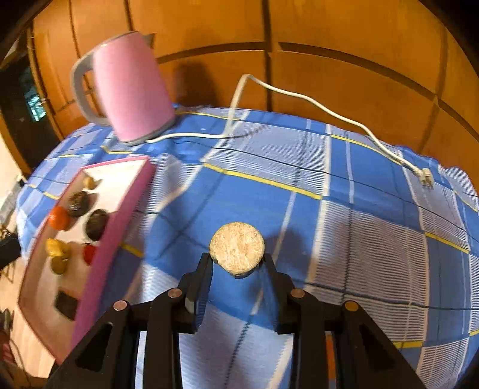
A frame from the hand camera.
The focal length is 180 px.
Could you tell me whether the beige round slice at pixel (236,246) would fit into a gap 8.1 cm wide?
(a) Yes (b) No
Answer:
a
I'd like the distance from the camera to the beige round slice at pixel (236,246).
(a) 11.1 cm (b) 19.2 cm
Answer:
a
